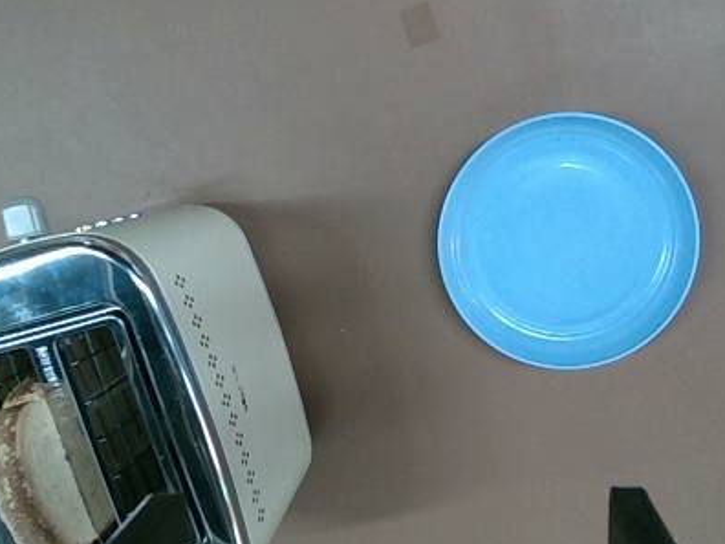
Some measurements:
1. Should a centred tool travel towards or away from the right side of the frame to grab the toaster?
Away from
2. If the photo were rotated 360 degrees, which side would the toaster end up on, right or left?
Left
